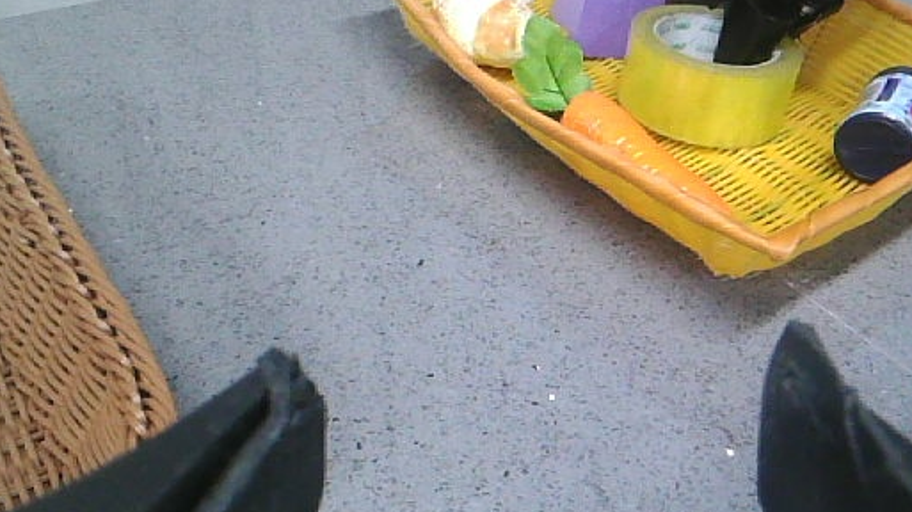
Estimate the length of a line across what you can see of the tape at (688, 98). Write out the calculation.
Real size ≈ 10.3 cm
Edge pixels: (629, 55), (788, 100)
Size in the image = √((788 − 629)² + (100 − 55)²) = 165 px
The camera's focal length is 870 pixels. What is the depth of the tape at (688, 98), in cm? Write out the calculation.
Depth = focal length × real size / size in the image = 870 × 10.3 / 165 = 54.3 cm
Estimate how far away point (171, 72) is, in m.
0.587
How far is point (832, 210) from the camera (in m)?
0.398
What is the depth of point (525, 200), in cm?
50.1
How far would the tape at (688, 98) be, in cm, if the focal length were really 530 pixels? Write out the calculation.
Depth = focal length × real size / size in the image = 530 × 10.3 / 165 = 33.1 cm
